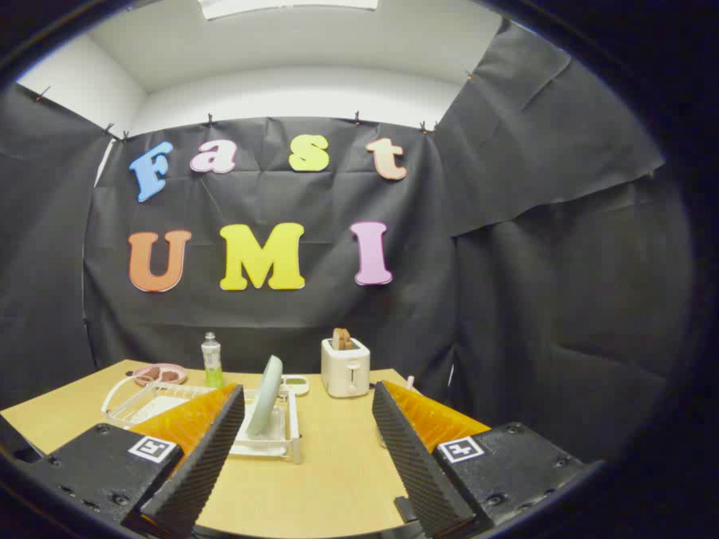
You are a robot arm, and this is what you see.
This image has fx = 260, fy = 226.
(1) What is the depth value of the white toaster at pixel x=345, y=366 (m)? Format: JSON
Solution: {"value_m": 0.70}
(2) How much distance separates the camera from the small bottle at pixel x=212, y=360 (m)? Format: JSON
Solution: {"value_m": 0.67}
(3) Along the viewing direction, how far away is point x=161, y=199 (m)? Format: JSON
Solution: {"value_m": 0.90}
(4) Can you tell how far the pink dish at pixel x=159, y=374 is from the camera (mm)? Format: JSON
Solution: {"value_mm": 633}
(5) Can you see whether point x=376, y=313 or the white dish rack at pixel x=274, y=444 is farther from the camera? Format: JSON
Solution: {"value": "point x=376, y=313"}
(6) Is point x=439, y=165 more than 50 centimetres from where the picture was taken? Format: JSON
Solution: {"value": true}
